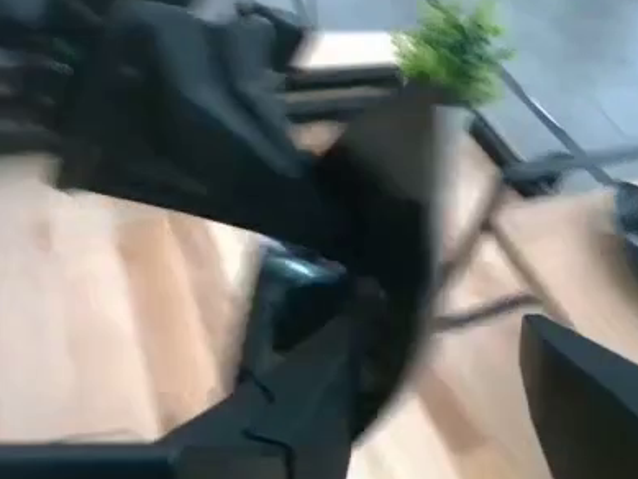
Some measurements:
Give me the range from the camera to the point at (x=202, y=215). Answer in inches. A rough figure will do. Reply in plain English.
Measured from the camera, the point at (x=202, y=215) is 6 in away.

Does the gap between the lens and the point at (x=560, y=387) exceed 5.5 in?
No.

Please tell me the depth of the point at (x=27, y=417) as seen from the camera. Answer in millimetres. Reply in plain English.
The depth of the point at (x=27, y=417) is 358 mm.

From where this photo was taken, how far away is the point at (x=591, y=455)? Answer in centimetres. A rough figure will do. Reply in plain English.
The distance from the camera to the point at (x=591, y=455) is 7 cm.

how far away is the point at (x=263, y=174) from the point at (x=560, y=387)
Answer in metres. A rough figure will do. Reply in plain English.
The real-world distance between the point at (x=560, y=387) and the point at (x=263, y=174) is approximately 0.10 m.

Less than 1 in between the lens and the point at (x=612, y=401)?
No.

